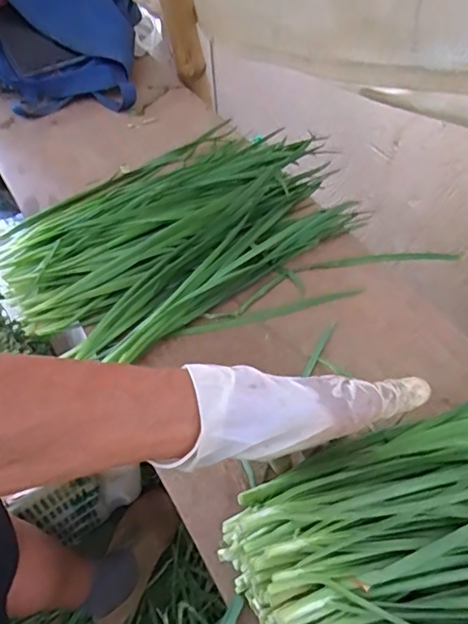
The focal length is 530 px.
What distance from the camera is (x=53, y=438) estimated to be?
0.26m

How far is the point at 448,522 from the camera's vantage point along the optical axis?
34.2 centimetres

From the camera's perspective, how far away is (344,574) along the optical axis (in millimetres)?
318

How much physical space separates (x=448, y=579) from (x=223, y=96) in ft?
3.72

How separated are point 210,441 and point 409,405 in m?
0.15

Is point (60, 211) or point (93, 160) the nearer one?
point (60, 211)

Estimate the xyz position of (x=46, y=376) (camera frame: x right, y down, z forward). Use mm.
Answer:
(-95, 33, 262)

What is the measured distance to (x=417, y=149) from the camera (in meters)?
0.85

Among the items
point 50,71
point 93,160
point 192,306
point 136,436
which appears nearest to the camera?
point 136,436

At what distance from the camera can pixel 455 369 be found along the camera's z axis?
55.0cm

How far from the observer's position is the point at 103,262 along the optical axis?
1.974 feet

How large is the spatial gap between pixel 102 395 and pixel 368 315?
1.271 feet

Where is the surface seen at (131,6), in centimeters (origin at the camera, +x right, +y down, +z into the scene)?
(-18.7, -54.4, 99.6)

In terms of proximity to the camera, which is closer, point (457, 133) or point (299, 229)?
point (299, 229)

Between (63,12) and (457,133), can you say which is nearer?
(457,133)

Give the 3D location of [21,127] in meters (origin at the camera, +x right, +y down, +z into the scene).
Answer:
(-0.341, -0.294, 0.856)

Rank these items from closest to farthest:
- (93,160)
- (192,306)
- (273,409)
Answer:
(273,409) → (192,306) → (93,160)

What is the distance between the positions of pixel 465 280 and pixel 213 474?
60.4cm

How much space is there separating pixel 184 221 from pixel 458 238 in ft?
1.50

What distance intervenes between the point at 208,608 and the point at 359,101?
835mm

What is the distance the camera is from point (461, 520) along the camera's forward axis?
34.3 cm

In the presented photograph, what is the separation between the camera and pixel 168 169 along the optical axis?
755mm

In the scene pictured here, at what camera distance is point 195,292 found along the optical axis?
1.899ft
